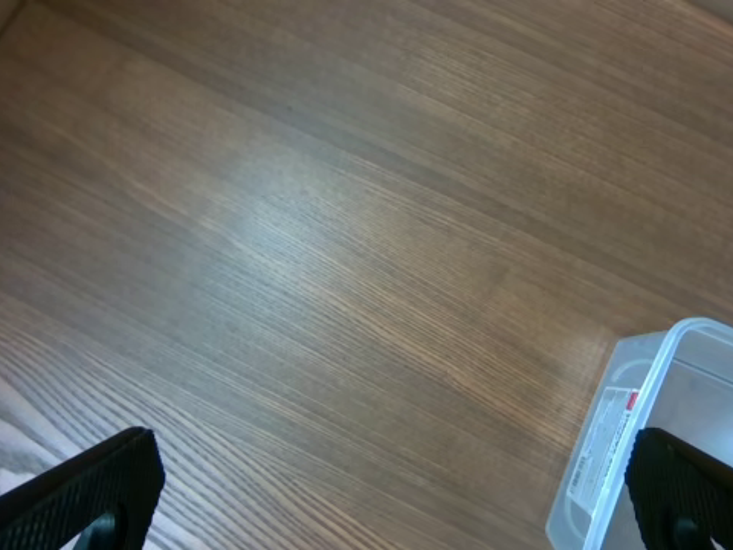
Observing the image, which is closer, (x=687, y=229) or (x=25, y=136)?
(x=687, y=229)

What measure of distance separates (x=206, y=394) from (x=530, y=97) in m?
0.354

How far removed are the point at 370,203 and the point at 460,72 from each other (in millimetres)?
137

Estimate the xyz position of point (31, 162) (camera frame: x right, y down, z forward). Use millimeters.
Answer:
(-277, -93, 426)

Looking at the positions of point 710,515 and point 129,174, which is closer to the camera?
point 710,515

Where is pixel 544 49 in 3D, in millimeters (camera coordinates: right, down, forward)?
(151, -191, 410)

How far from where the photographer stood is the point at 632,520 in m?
0.353

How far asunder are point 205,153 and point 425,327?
22.9 cm

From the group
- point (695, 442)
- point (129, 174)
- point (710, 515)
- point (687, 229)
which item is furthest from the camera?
point (129, 174)

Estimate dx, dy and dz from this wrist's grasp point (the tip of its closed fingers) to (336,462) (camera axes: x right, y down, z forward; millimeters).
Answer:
(-27, 107, 279)

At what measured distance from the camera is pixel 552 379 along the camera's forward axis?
371 mm

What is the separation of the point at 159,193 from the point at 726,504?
1.389ft

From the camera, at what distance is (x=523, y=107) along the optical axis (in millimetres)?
404

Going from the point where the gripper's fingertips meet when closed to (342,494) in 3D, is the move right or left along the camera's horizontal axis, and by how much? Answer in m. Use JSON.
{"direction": "left", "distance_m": 0.023}

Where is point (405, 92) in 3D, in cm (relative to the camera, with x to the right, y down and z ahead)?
(3.3, -15.3, 41.3)

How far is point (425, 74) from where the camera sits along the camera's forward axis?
0.414m

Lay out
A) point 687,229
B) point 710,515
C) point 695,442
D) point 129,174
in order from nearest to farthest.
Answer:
point 710,515 < point 695,442 < point 687,229 < point 129,174

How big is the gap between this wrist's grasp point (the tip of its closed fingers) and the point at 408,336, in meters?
0.290

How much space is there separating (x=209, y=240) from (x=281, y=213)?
2.41 inches

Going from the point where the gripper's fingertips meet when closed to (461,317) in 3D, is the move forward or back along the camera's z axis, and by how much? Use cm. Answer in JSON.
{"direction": "forward", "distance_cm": 28.8}

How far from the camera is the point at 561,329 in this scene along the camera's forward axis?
1.233 ft

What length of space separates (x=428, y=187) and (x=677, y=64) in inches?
9.37

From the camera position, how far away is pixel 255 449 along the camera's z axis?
1.244 ft

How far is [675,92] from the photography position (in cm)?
39.7

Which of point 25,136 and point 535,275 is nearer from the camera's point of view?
point 535,275

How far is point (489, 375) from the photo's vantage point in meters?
0.375

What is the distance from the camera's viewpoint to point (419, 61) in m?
0.416
